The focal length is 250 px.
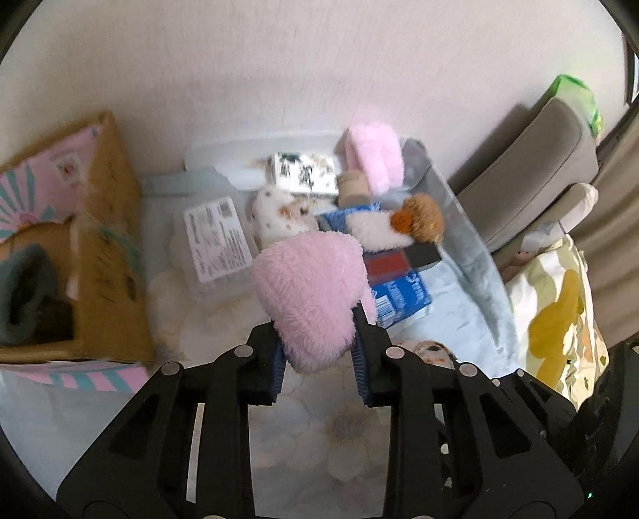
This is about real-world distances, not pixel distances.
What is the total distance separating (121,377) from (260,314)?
14.0cm

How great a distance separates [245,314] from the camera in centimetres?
19.3

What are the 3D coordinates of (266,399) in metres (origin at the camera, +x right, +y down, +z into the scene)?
(-0.016, 0.044, 0.069)

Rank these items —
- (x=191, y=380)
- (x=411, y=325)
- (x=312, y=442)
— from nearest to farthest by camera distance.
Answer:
(x=191, y=380), (x=312, y=442), (x=411, y=325)

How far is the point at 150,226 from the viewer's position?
0.659ft

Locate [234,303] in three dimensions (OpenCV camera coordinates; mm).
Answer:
(-68, 35, 194)

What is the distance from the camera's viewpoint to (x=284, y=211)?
22.8cm

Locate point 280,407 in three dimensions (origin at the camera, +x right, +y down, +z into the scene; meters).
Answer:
(-0.028, 0.114, 0.168)

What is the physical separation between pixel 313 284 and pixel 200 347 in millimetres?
130

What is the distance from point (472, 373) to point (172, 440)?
95 mm

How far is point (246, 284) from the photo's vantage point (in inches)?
8.05

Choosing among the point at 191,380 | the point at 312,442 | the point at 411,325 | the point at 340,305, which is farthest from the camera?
the point at 411,325

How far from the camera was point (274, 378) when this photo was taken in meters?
0.07

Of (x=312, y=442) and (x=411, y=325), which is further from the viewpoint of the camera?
(x=411, y=325)

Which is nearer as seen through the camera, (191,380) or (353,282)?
(191,380)

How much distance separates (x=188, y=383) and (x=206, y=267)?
148 mm

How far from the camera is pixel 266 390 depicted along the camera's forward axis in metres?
0.07

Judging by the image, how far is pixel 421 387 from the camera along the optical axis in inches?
2.39

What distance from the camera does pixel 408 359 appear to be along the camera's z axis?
0.07 m

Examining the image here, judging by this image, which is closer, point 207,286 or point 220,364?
point 220,364

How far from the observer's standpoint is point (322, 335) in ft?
0.30

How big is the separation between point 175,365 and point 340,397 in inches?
6.05
